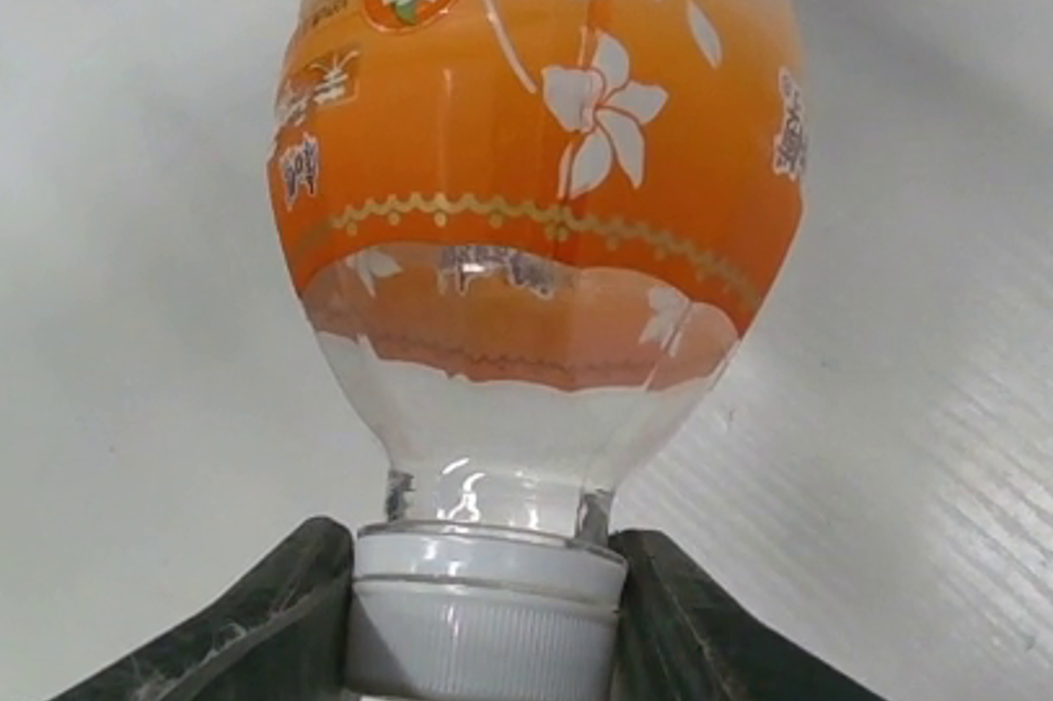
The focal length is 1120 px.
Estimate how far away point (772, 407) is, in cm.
27.4
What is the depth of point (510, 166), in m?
0.112
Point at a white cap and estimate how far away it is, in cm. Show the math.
Position in the image: (482, 606)
Edges: (353, 602), (614, 637)
Size in pixels = sqrt((614 - 353)**2 + (637 - 602)**2) = 263 px
Physical size ~ 2.8 cm
Distance from the camera = focal length * physical size / size in pixels = 1120 * 2.8 / 263 = 11.9 cm
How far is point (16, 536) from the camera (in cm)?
36.6
